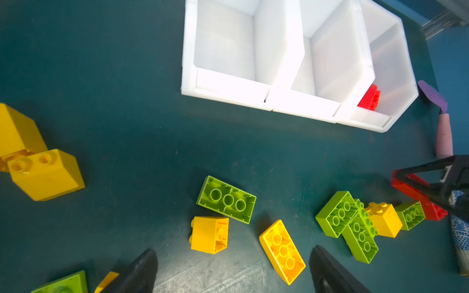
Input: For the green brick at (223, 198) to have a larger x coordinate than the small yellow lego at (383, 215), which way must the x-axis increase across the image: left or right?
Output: Left.
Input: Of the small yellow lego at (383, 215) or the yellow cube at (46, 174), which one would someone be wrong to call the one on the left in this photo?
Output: The small yellow lego.
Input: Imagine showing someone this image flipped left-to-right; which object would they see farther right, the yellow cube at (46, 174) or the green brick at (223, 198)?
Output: The yellow cube.
